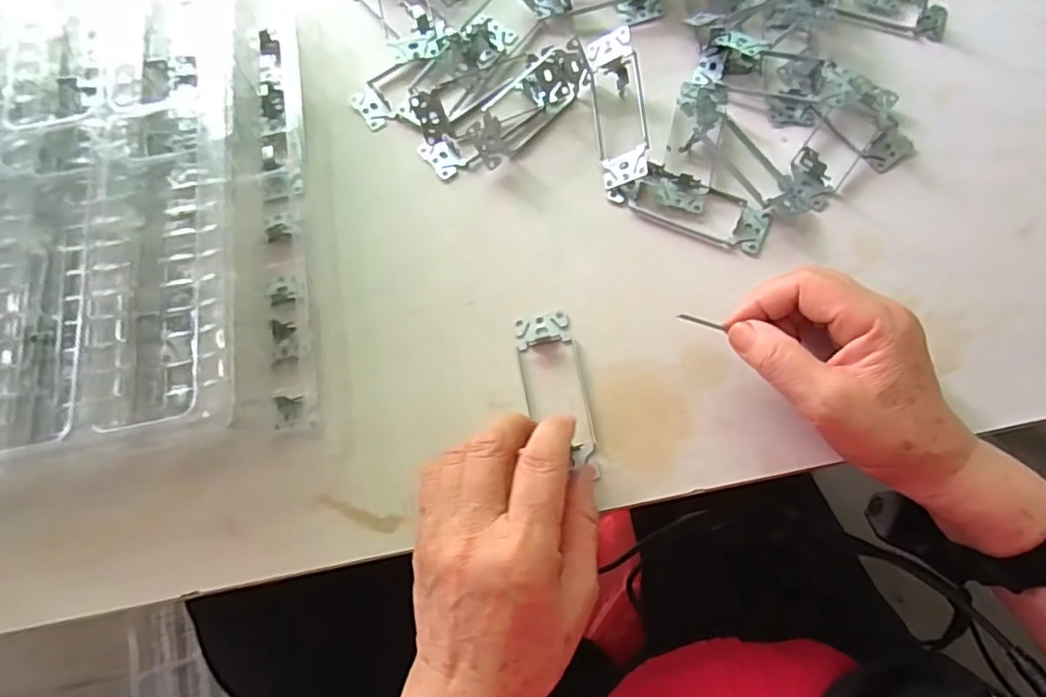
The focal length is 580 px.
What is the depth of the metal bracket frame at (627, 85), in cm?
39.5
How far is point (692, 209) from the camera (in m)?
0.371
